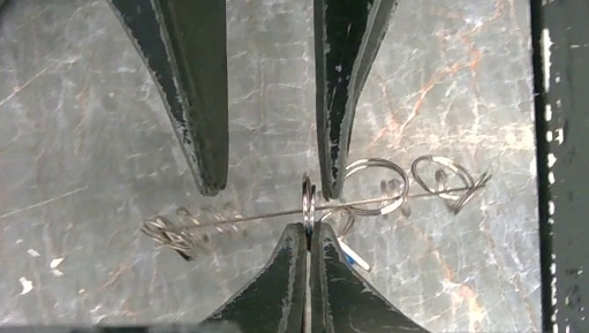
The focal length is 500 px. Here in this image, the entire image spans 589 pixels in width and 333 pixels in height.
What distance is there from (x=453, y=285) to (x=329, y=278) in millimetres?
258

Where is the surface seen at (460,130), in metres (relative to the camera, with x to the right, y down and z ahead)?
(0.116, -0.025, 0.344)

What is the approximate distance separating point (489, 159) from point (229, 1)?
216 mm

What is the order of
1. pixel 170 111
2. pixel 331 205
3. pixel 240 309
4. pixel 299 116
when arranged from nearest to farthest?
pixel 240 309, pixel 170 111, pixel 331 205, pixel 299 116

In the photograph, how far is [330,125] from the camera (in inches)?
4.79

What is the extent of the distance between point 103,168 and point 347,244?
0.582 feet

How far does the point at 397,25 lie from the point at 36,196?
28.0 cm

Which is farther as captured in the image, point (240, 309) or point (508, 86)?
point (508, 86)

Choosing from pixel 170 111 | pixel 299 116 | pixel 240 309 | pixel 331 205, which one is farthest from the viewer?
pixel 299 116

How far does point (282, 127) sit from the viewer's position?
1.149 feet

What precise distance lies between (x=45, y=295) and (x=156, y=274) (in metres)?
0.077

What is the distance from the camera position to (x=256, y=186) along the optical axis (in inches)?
13.61

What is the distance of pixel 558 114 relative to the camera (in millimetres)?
341

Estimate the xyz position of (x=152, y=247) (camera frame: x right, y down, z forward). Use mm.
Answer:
(-96, 55, 344)

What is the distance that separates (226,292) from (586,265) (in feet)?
0.801

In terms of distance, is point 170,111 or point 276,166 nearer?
point 170,111

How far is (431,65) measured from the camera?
0.351m

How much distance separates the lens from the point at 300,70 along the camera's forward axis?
1.164 ft

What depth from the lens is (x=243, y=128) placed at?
1.152ft

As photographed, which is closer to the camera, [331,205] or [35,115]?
[331,205]

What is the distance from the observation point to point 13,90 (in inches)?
14.28

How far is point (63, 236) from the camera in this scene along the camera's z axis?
1.140 ft

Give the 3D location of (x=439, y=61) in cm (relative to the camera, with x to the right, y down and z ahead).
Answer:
(10.3, -7.4, 35.1)
